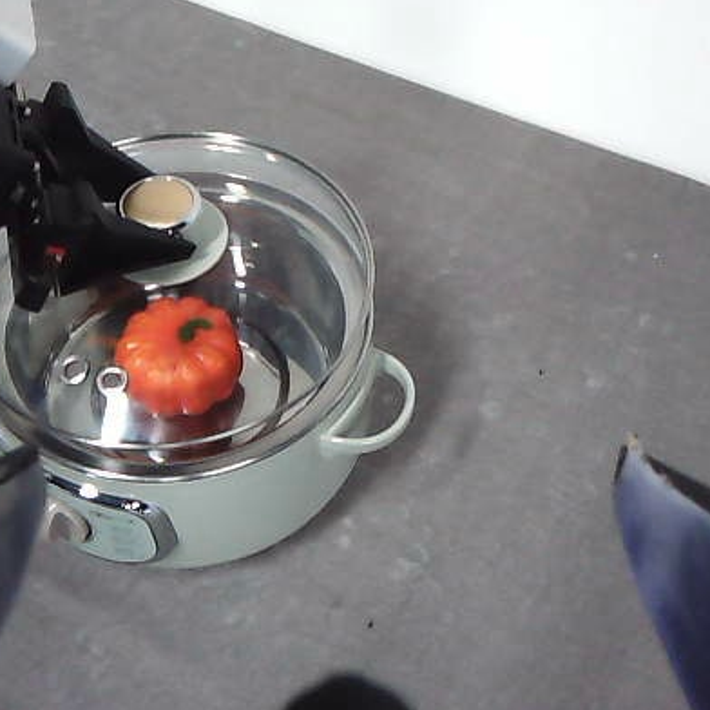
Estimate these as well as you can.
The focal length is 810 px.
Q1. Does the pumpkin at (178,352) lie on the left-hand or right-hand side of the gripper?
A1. From what I can see, left.

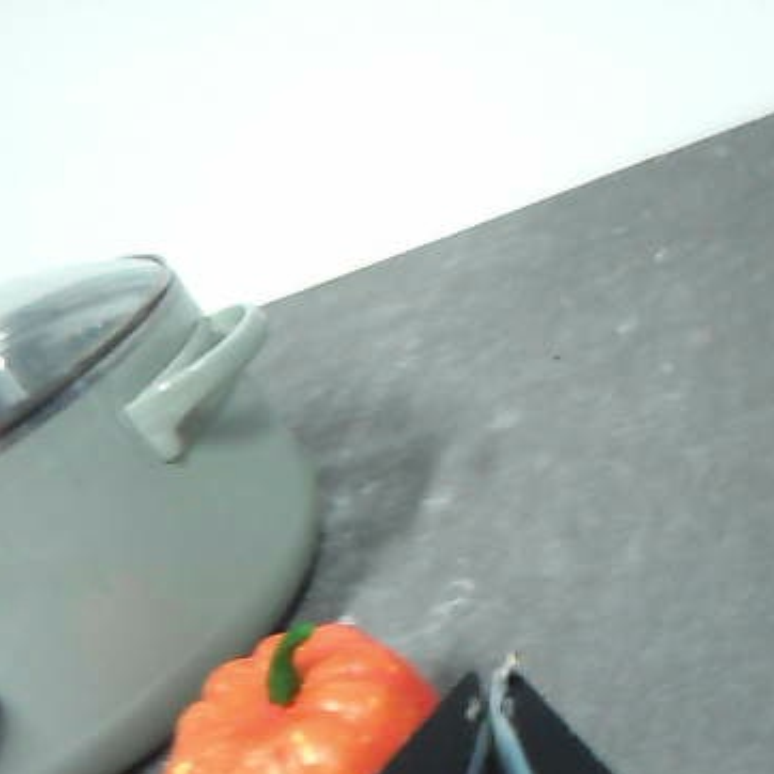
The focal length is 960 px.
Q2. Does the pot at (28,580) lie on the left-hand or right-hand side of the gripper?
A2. From what I can see, left.

